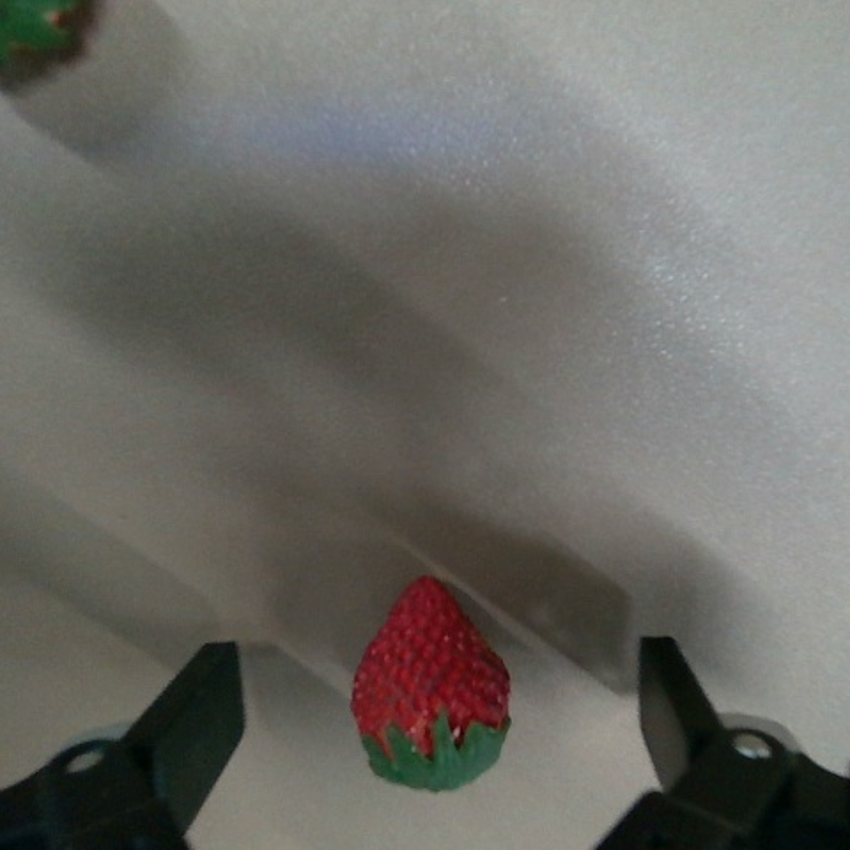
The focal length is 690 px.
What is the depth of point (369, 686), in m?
0.13
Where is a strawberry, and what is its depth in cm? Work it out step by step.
Position in the image: (431, 680)
Edge pixels: (377, 636), (480, 771)
Size in pixels = √((480 − 377)² + (771 − 636)²) = 170 px
Real size ≈ 3.2 cm
Depth = focal length × real size / size in pixels = 690 × 3.2 / 170 = 13.0 cm
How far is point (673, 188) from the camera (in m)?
0.12
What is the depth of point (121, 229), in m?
0.13
